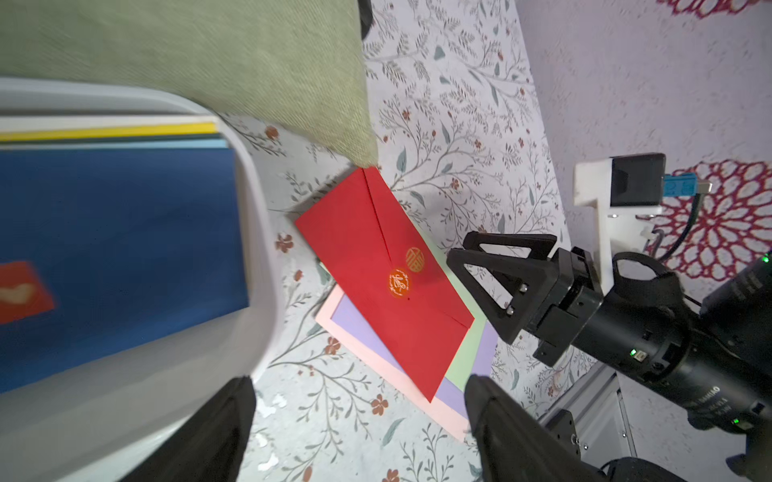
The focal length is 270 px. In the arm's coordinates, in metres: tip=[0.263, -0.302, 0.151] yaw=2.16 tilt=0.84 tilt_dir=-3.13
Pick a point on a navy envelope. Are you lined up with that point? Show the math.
Navy envelope: pixel (126, 229)
Spot straight below the gripper: (274, 341)
Gap right in the picture ≈ -0.087 m
Gap up in the picture ≈ 0.062 m
Picture right, in the arm's axes = (cos(yaw), sin(yaw)) = (cos(2.16), sin(2.16)) = (-0.556, 0.831)
Picture up, in the arm's axes = (-sin(yaw), cos(yaw)) = (-0.831, -0.556)
Move = gap right × picture right + gap up × picture up = -0.087 × (-0.556, 0.831) + 0.062 × (-0.831, -0.556) = (-0.003, -0.107) m
Target = tip + move = (0.263, -0.302) + (-0.003, -0.107) = (0.260, -0.409) m
Distance to move = √((-0.003)² + (-0.107)²) = 0.107 m
Lined up (within 0.02 m)? 0.107 ≥ 0.02, so no
